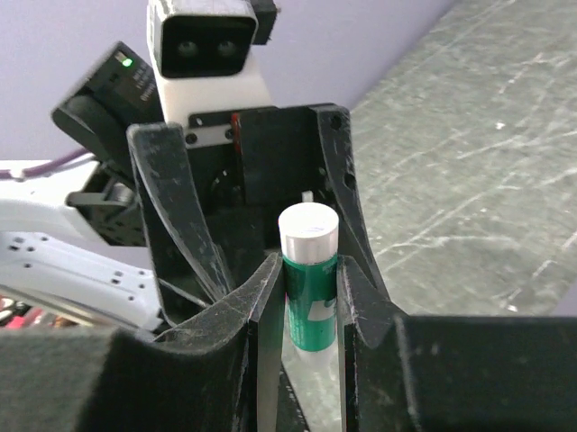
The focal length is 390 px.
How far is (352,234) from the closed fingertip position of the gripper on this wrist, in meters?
0.05

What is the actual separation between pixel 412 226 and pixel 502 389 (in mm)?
501

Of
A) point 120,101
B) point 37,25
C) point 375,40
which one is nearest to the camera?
point 120,101

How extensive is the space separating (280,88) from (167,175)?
2.013 feet

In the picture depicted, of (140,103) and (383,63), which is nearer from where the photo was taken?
(140,103)

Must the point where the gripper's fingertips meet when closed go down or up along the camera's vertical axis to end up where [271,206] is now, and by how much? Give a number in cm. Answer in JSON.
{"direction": "up", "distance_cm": 2.3}

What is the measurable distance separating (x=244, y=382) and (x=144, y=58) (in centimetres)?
67.9

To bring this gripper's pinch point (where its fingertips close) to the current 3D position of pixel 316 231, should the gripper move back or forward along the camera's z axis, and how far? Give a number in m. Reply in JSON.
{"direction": "back", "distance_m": 0.023}

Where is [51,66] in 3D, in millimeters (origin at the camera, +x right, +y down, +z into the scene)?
(-356, -227, 627)

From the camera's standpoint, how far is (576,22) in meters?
0.51

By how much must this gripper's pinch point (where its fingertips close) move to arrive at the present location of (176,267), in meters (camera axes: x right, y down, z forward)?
(-0.064, 0.007, 0.048)

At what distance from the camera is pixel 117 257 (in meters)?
0.79

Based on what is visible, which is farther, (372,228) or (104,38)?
(104,38)

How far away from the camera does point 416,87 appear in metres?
0.67

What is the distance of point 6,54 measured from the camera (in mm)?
606

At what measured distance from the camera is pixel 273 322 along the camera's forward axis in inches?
4.42

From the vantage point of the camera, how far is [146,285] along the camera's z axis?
0.49 m

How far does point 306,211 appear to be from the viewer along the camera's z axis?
136mm

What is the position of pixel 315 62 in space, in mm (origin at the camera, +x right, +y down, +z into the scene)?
(52, -293, 742)

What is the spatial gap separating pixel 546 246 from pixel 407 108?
14.22 inches

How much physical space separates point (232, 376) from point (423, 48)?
0.79m

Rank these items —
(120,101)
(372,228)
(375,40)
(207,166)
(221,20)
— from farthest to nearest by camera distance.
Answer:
(375,40), (372,228), (120,101), (207,166), (221,20)

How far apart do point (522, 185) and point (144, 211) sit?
41.6 cm

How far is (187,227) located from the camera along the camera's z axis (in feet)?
0.57

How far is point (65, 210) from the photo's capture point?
32.5cm

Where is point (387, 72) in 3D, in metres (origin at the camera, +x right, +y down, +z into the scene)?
(0.208, -0.302, 0.802)

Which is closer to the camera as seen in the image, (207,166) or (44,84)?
(207,166)
